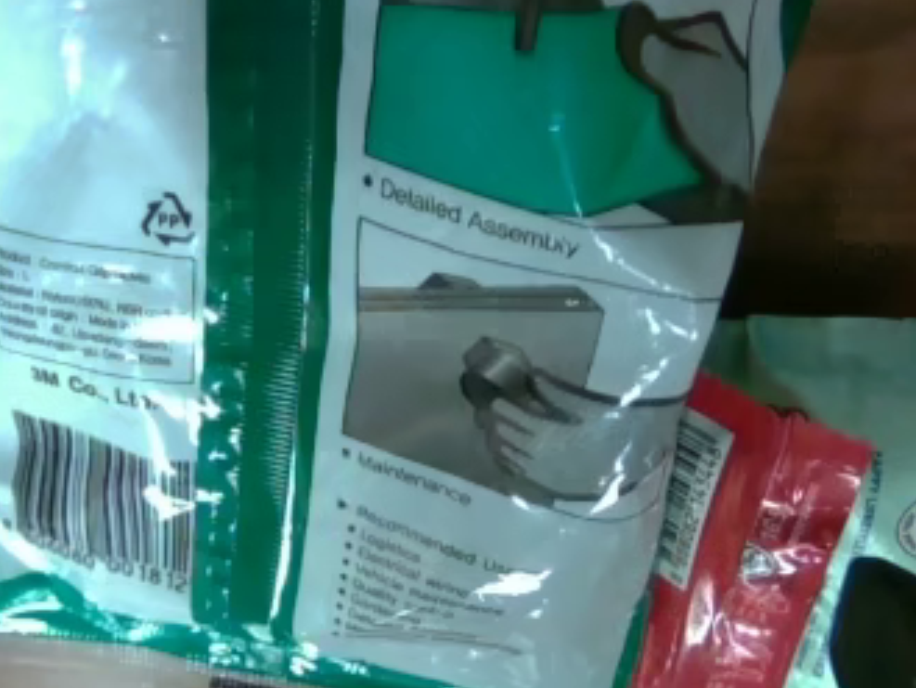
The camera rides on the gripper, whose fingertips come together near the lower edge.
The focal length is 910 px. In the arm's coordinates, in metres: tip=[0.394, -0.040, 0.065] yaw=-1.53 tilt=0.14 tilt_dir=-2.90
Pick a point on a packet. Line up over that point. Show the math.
Packet: at (906, 382)
Where the gripper would land: (345, 283)
Gap right in the image ~ 0.090 m
Gap up in the image ~ -0.006 m
Image right, in the arm's axes = (cos(yaw), sin(yaw)) = (cos(-1.53), sin(-1.53)) = (0.041, -0.999)
Image up, in the arm's axes = (-sin(yaw), cos(yaw)) = (0.999, 0.041)
Move = gap right * image right + gap up * image up = 0.090 * (0.041, -0.999) + (-0.006) * (0.999, 0.041) = (-0.002, -0.090) m
Target = tip + move = (0.394, -0.040) + (-0.002, -0.090) = (0.392, -0.130) m
Distance to move = sqrt((-0.002)**2 + (-0.090)**2) = 0.090 m
Lined up to begin with (within 0.02 m)? 0.090 >= 0.02, so no
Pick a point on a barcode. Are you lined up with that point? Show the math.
Barcode: at (708, 441)
Where the gripper would land: (345, 283)
Gap right in the image ~ 0.056 m
Gap up in the image ~ -0.010 m
Image right, in the arm's axes = (cos(yaw), sin(yaw)) = (cos(-1.53), sin(-1.53)) = (0.041, -0.999)
Image up, in the arm's axes = (-sin(yaw), cos(yaw)) = (0.999, 0.041)
Move = gap right * image right + gap up * image up = 0.056 * (0.041, -0.999) + (-0.010) * (0.999, 0.041) = (-0.008, -0.056) m
Target = tip + move = (0.394, -0.040) + (-0.008, -0.056) = (0.386, -0.096) m
Distance to move = sqrt((-0.008)**2 + (-0.056)**2) = 0.057 m
Lined up (within 0.02 m)? 0.057 >= 0.02, so no
